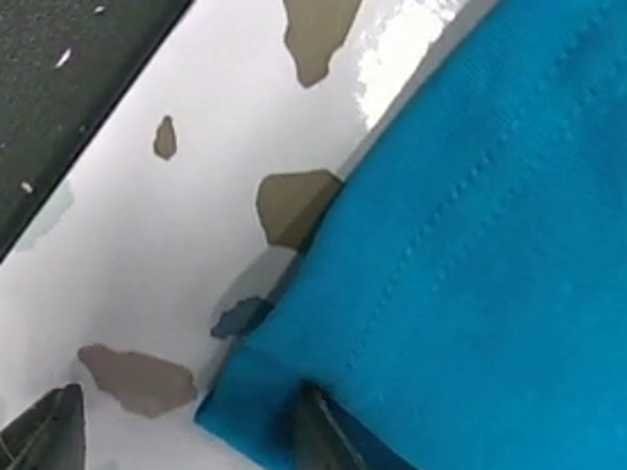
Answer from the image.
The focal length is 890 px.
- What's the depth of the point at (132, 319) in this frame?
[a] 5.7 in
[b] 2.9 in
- [a]
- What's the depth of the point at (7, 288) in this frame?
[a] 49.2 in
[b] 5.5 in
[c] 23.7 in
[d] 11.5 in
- [b]
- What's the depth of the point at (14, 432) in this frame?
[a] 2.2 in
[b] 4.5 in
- [b]
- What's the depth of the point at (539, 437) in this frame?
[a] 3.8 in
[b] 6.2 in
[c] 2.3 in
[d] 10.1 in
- [b]
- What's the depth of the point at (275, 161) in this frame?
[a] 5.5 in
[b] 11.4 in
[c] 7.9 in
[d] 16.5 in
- [a]
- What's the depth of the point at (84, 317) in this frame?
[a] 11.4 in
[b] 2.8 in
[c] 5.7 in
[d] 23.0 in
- [c]
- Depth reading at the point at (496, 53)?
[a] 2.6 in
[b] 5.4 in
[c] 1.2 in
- [b]
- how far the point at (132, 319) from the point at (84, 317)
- 0.3 in.
